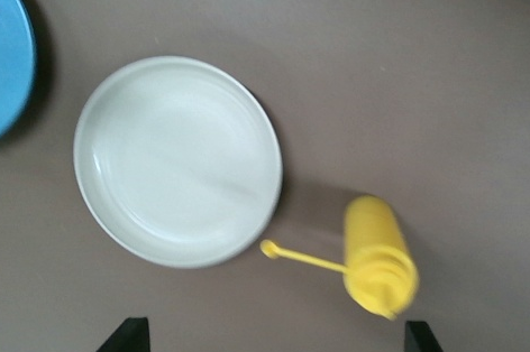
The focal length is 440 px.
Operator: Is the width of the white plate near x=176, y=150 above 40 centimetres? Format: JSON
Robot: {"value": false}
